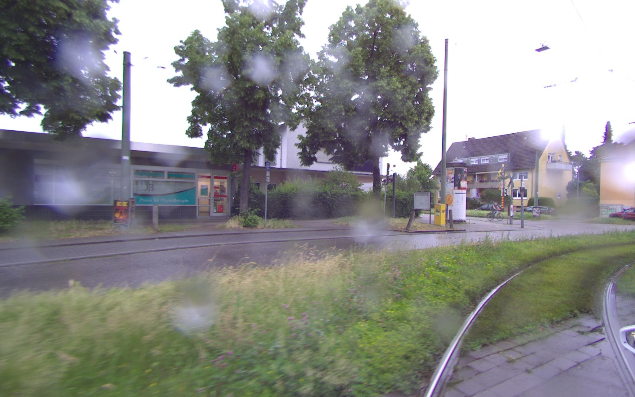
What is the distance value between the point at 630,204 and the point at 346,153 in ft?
109

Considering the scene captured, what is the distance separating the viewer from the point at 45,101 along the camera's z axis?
10.6 meters

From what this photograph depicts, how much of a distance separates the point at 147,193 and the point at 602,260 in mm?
19263

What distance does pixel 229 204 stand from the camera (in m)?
20.1

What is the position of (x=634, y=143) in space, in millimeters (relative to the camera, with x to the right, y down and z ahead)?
(36284, -6425, 37604)

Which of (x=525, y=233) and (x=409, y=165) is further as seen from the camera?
(x=409, y=165)

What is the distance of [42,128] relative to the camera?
13.2m

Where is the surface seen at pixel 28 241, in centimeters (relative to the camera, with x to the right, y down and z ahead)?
(-797, 108, 891)

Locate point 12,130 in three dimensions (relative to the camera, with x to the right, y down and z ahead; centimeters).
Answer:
(-1316, -288, 1394)

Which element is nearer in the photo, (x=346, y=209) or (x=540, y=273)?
(x=540, y=273)

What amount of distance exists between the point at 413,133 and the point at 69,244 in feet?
55.3

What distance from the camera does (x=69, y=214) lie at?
53.0 feet

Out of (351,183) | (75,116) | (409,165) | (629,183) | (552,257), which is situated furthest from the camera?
(409,165)

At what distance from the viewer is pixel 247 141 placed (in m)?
13.3

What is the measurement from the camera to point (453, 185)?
74.0 feet

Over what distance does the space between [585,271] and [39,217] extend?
701 inches

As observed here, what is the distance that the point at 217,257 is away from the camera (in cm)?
1974

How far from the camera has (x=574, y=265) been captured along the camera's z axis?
23.9 ft

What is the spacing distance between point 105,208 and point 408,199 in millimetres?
20477

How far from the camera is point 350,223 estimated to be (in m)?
17.5

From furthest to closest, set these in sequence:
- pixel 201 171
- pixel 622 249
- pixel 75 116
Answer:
pixel 201 171, pixel 75 116, pixel 622 249

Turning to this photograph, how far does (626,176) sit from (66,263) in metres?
50.7
